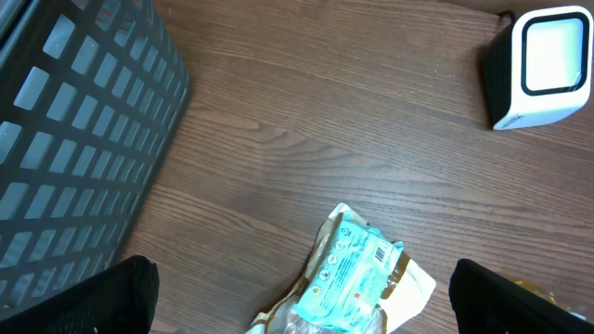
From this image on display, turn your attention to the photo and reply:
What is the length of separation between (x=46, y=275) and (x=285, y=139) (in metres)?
0.283

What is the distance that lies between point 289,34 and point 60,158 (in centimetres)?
32.7

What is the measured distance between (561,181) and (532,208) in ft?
0.174

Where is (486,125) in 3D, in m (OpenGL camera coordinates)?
(0.253, 0.057, -0.402)

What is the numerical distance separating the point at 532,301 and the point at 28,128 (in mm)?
257

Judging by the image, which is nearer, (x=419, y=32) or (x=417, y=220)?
(x=417, y=220)

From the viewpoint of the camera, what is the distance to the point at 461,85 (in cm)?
41.2

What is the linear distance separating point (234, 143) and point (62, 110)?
0.724ft

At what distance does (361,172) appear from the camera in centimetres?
40.0

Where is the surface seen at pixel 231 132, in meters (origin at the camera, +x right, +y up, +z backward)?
(-0.092, 0.049, -0.416)

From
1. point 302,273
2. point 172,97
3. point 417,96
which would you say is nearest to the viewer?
point 172,97

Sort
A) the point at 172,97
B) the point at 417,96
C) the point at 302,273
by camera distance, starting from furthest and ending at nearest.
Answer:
the point at 417,96, the point at 302,273, the point at 172,97

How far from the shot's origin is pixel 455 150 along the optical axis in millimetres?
399

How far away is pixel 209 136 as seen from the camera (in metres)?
0.416

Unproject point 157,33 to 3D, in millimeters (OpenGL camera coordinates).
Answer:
(-130, 123, -275)

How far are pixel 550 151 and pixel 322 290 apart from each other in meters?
0.349

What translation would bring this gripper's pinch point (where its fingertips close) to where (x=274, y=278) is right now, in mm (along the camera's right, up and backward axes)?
(-30, -108, -289)

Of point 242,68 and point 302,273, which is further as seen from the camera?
point 242,68

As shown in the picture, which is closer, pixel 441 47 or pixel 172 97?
pixel 172 97

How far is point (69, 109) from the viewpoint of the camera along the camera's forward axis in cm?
21.0

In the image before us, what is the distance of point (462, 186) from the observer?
391 mm

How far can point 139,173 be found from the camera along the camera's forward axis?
340mm

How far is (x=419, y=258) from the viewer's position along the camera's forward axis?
1.247 feet

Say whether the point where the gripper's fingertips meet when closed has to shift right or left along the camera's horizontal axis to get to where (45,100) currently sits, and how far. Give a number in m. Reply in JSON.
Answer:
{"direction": "left", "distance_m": 0.161}

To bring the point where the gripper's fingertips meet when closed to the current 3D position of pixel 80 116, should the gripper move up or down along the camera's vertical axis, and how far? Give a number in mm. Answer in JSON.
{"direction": "up", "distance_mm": 72}

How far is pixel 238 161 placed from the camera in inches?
16.11

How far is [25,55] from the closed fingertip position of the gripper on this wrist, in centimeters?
19.5
